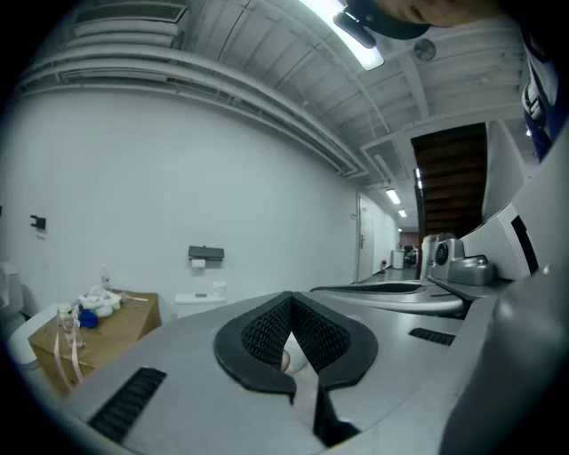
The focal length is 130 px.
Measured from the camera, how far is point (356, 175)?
7.586 feet

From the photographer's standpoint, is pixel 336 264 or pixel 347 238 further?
pixel 347 238

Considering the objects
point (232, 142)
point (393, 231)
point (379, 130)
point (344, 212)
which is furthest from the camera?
point (393, 231)

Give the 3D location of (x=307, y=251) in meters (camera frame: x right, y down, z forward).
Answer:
(0.254, 0.330, 1.781)

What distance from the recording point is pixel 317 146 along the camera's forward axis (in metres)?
1.904

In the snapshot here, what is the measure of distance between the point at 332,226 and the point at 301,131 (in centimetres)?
151.0

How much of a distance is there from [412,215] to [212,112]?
271.54 inches

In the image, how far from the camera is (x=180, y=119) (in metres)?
0.880

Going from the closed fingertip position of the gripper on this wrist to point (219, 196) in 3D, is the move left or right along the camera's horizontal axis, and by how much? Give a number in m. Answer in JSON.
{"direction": "left", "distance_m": 0.640}

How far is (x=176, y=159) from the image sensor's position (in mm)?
905

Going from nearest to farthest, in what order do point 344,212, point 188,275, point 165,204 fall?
1. point 165,204
2. point 188,275
3. point 344,212

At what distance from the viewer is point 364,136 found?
1.806 metres

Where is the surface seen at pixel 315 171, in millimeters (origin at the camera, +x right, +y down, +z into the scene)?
(416, -861, 1979)

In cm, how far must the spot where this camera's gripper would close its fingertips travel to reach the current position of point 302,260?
167.0

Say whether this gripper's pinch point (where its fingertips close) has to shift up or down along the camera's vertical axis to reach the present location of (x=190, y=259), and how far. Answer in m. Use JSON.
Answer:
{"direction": "down", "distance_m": 0.226}

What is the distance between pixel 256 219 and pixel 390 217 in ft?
18.819

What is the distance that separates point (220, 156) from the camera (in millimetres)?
1151

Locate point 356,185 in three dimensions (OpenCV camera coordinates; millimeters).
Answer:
(1607, -968, 2890)

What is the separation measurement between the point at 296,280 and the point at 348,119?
7.864 feet

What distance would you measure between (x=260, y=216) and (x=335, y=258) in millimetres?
1507

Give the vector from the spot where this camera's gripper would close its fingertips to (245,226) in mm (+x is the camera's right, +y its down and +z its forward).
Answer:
(-424, -57, 1178)

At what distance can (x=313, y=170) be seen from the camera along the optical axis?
77.03 inches

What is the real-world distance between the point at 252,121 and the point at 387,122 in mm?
1856

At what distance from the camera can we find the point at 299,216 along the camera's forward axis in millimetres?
1723

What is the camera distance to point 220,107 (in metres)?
1.118

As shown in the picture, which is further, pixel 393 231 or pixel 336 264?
pixel 393 231

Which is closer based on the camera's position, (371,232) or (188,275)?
(188,275)
